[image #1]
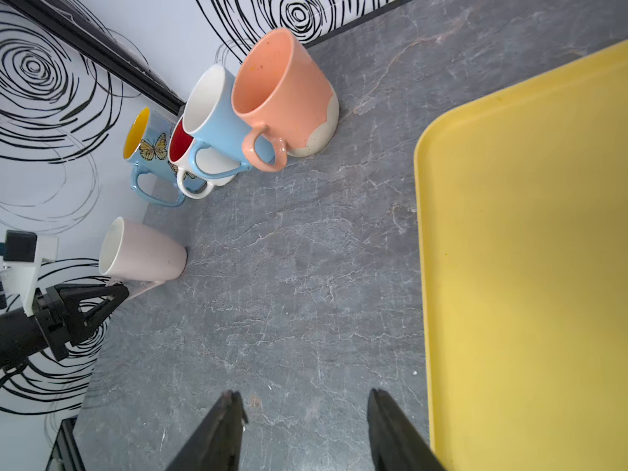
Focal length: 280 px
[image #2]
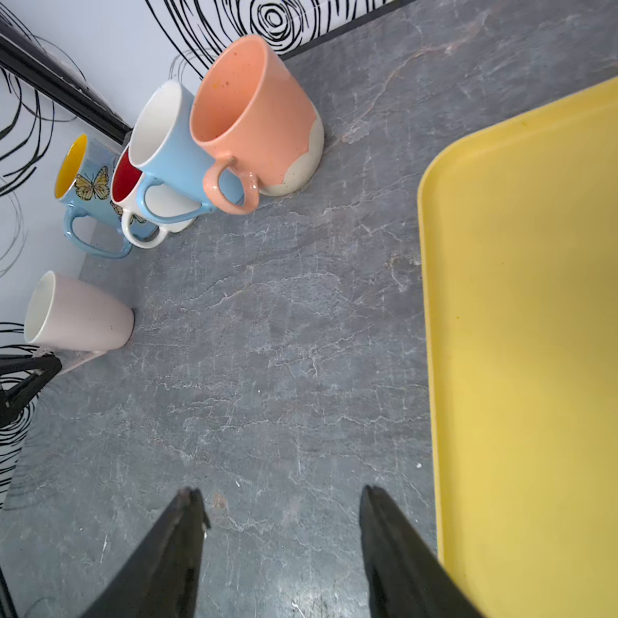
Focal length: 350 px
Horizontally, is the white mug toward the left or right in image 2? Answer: Left
